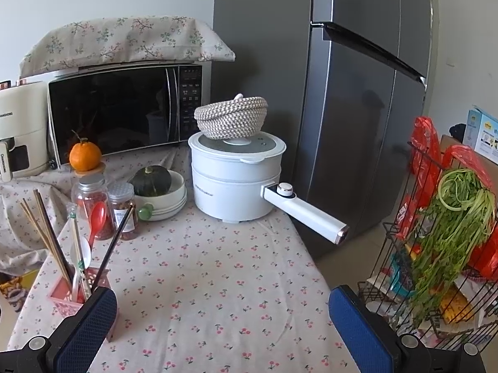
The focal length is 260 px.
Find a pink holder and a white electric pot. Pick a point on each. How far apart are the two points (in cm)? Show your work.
Pink holder: at (60, 295), depth ≈ 30.8 cm
White electric pot: at (234, 173), depth ≈ 54.0 cm
Offset in the image plane ≈ 33.7 cm
Depth offset = 54.0 - 30.8 = 23.2 cm
Distance = sqrt(offset in the image plane^2 + depth offset^2) = sqrt(33.7^2 + 23.2^2) = 40.9 cm
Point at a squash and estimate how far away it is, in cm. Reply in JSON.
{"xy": [152, 181], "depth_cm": 59.1}
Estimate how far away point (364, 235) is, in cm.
109.8
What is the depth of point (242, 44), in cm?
74.2
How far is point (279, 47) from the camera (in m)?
0.61
